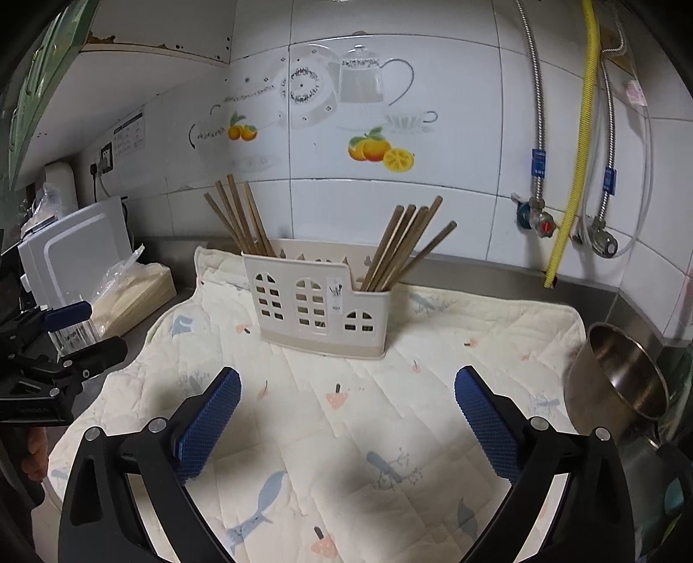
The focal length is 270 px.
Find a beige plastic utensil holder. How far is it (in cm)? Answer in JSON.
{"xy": [309, 305], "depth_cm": 33.6}
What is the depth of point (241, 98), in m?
0.350
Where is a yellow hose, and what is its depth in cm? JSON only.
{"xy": [552, 263], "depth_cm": 34.1}
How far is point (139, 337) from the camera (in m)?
0.394
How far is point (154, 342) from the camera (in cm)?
36.4
